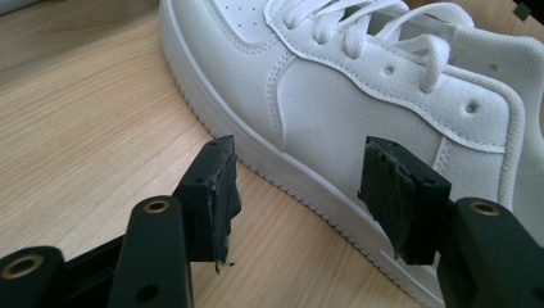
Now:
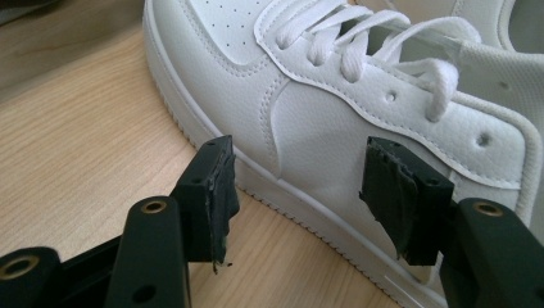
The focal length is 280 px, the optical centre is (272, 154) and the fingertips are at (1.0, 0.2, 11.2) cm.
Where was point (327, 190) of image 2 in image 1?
[328, 163]
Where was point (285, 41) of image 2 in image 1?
[293, 22]
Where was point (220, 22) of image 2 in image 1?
[232, 5]
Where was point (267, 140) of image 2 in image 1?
[273, 113]
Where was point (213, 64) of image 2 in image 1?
[225, 43]
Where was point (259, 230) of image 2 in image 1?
[262, 204]
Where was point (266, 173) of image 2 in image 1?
[270, 147]
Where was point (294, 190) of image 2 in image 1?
[297, 163]
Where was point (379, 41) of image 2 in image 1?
[380, 26]
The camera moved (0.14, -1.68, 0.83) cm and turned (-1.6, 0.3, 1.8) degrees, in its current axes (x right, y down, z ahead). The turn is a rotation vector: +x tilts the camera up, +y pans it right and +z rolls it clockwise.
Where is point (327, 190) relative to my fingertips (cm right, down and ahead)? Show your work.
In image 1: (328, 163)
Lens distortion: small
Without the rotation = (328, 163) rotated by (1.6, -0.3, -1.8) degrees = (327, 153)
Parallax in y = 153 - 190 = -37 px
Pixels from centre = 153 - 154 = -1 px
Depth = (focal length * move down - pixels from centre * move ahead) / parallax = (280 * (-1.68) - (-1) * 0.83) / (-37) = (-470.4 - (-0.83)) / (-37) = -469.57 / (-37) = 12.7 cm
Right of the camera = (x - centre x) * depth / focal length = (327 - 272) * 12.7 / 280 = 2.5 cm
Down from the camera = (y - centre y) * depth / focal length = (190 - 154) * 12.7 / 280 = 1.6 cm
Offset = (right, down, depth) - fingertips = (2.5, 1.6, 12.7) - (1.0, 0.2, 11.2) = (1.5, 1.4, 1.5) cm
Is that point where the fingertips would close? no
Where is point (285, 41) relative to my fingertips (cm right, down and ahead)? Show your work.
In image 1: (293, 22)
Lens distortion: small
Without the rotation = (293, 22) rotated by (1.6, -0.3, -1.8) degrees = (287, 12)
Parallax in y = 12 - 41 = -29 px
Pixels from centre = 12 - 154 = -142 px
Depth = (focal length * move down - pixels from centre * move ahead) / parallax = (280 * (-1.68) - (-142) * 0.83) / (-29) = (-470.4 - (-117.86)) / (-29) = -352.54 / (-29) = 12.2 cm
Right of the camera = (x - centre x) * depth / focal length = (285 - 272) * 12.2 / 280 = 0.6 cm
Down from the camera = (y - centre y) * depth / focal length = (41 - 154) * 12.2 / 280 = -4.9 cm
Offset = (right, down, depth) - fingertips = (0.6, -4.9, 12.2) - (1.0, 0.2, 11.2) = (-0.4, -5.1, 1.0) cm
Is that point where the fingertips would close? no
